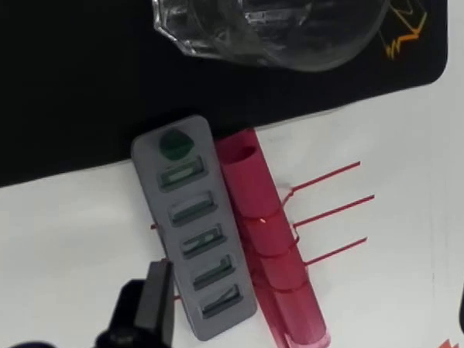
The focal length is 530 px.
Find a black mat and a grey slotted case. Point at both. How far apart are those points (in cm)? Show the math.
Black mat: at (18, 55), depth ≈ 27.9 cm
Grey slotted case: at (195, 228), depth ≈ 33.7 cm
Offset in the image plane ≈ 13.0 cm
Depth offset = 33.7 - 27.9 = 5.8 cm
Straight-line distance = sqrt(offset in the image plane^2 + depth offset^2) = sqrt(13.0^2 + 5.8^2) = 14.2 cm
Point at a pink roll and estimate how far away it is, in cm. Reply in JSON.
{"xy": [269, 249], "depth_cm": 35.0}
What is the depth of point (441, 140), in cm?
42.7
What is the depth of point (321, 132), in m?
0.376
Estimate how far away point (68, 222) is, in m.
0.314
